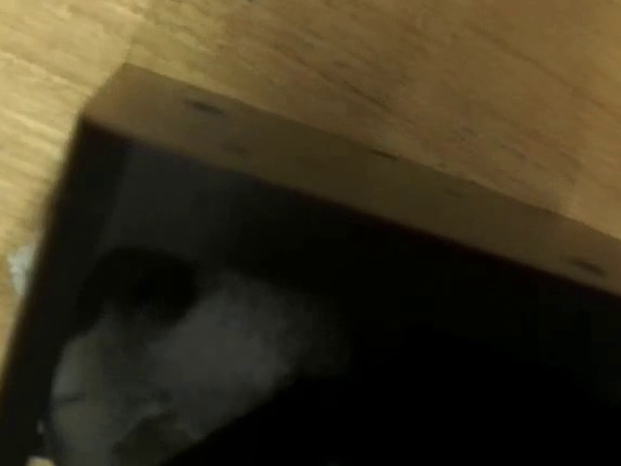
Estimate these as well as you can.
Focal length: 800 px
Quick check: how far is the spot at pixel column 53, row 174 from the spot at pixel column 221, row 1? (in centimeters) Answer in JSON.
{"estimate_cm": 6.2}
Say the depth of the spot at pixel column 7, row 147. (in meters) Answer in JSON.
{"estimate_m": 0.202}
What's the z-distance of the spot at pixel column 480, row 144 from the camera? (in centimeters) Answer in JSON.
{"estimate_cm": 22.6}
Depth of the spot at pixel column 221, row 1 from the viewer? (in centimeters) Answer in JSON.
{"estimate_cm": 20.4}
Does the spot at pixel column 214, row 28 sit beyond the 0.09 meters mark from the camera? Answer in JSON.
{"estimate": true}
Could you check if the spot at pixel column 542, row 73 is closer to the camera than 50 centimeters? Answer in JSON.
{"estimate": true}
